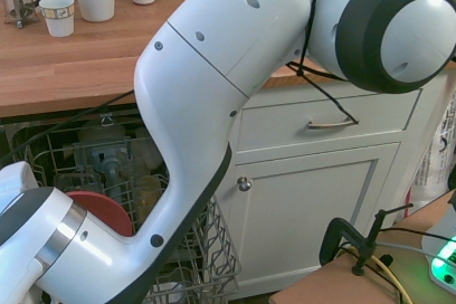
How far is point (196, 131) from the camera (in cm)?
36.7
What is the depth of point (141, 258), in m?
0.453
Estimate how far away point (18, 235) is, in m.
0.435
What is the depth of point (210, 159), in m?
0.387
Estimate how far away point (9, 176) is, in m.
0.588
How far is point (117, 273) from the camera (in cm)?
45.8
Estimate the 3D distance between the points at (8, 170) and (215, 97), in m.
0.373
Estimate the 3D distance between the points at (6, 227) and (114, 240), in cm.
11.6
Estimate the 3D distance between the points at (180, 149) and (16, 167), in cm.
32.5
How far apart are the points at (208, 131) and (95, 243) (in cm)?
18.7
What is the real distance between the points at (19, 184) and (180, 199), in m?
0.264
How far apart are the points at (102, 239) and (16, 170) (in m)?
0.201
